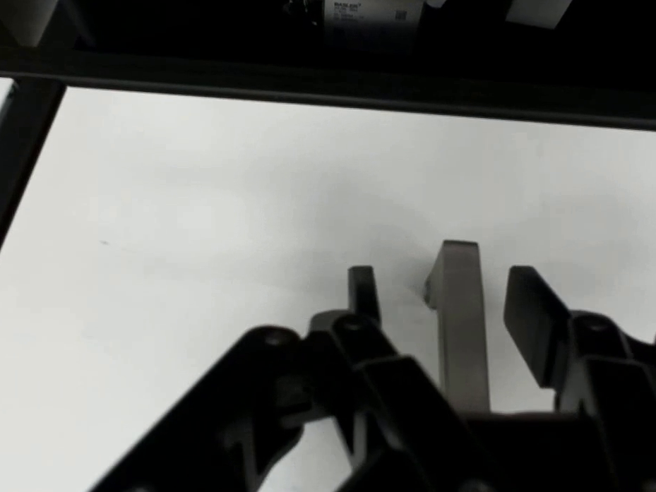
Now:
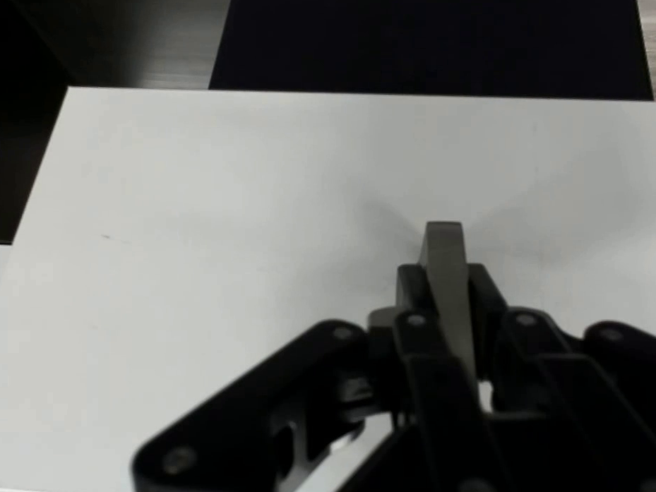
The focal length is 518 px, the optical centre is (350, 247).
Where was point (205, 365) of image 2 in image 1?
out of view
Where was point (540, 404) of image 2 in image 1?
on the gripper
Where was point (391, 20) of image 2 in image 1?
out of view
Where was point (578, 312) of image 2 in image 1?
out of view
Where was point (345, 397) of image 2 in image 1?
on the gripper
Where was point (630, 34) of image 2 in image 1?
out of view
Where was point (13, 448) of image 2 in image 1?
out of view
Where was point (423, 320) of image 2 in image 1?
on the gripper
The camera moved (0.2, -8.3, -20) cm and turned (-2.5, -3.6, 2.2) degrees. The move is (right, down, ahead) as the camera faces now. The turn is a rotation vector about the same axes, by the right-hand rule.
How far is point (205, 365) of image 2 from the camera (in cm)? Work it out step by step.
Same point in image 1: out of view, so can't triangulate
Estimated depth ≈ 18.9 cm
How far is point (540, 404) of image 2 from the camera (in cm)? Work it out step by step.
Same point in image 1: it moves with the camera, so can't triangulate
Estimated depth ≈ 10.2 cm
